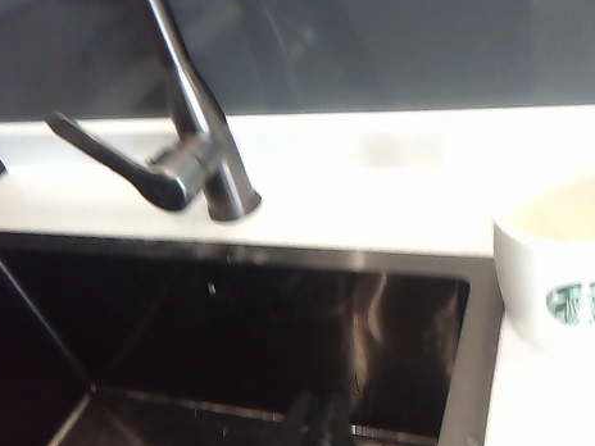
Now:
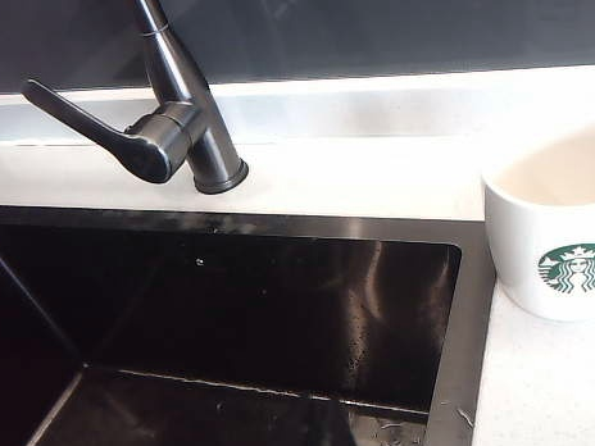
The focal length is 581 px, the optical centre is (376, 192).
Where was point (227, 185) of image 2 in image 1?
[240, 214]
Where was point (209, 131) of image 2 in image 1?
[225, 162]
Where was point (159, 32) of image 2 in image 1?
[181, 68]
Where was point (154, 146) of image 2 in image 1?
[174, 178]
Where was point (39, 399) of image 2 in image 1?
[48, 421]
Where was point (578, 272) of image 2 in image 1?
[585, 306]
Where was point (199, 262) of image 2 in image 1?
[211, 288]
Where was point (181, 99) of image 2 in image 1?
[200, 132]
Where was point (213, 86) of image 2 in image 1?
[229, 118]
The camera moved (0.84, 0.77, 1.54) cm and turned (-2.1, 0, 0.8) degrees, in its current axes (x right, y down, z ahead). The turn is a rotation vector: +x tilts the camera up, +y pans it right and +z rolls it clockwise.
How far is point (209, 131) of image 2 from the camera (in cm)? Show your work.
In image 1: (225, 162)
Lens distortion: small
With the camera's turn undone = (225, 162) rotated by (2.1, 0, -0.8) degrees = (224, 143)
Shift in x = 224 - 209 = 15 px
Pixels from centre = 224 - 376 = -152 px
Depth = (focal length * move right - pixels from centre * move ahead) / shift = (581 * 0.84 - (-152) * 1.54) / 15 = (488.04 - (-234.08)) / 15 = 722.12 / 15 = 48.1 cm
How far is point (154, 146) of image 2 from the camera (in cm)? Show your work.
In image 1: (174, 178)
Lens distortion: small
With the camera's turn undone = (174, 178) rotated by (2.1, 0, -0.8) degrees = (173, 159)
Shift in x = 173 - 154 = 19 px
Pixels from centre = 173 - 376 = -203 px
Depth = (focal length * move right - pixels from centre * move ahead) / shift = (581 * 0.84 - (-203) * 1.54) / 19 = (488.04 - (-312.62)) / 19 = 800.66 / 19 = 42.1 cm
